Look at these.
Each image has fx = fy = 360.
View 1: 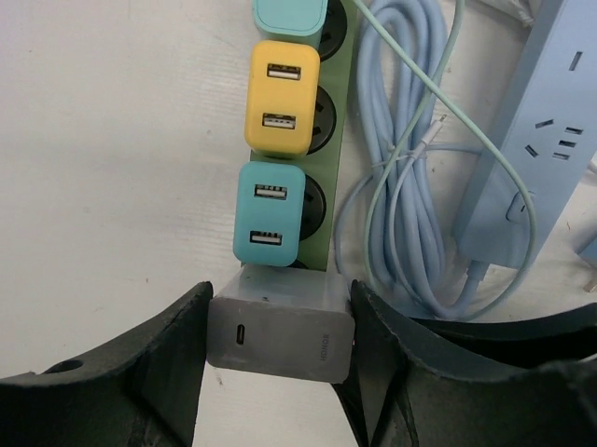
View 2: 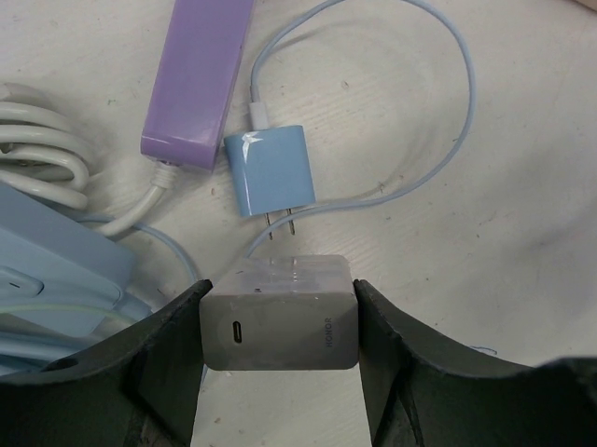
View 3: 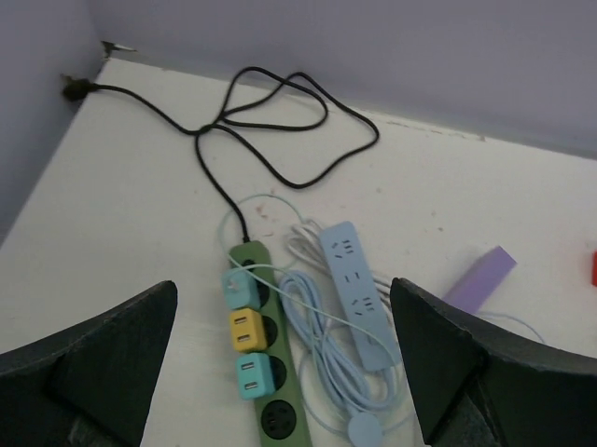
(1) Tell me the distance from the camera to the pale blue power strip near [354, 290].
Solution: About 42 cm.
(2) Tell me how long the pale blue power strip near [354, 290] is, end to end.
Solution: Somewhere around 17 cm.
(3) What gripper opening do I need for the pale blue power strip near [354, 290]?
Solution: roughly 4 cm
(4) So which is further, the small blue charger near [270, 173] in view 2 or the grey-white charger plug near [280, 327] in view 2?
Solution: The small blue charger sits farther back.
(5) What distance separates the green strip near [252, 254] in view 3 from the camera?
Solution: Close to 45 cm.
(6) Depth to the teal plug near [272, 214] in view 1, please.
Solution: Maybe 14 cm.
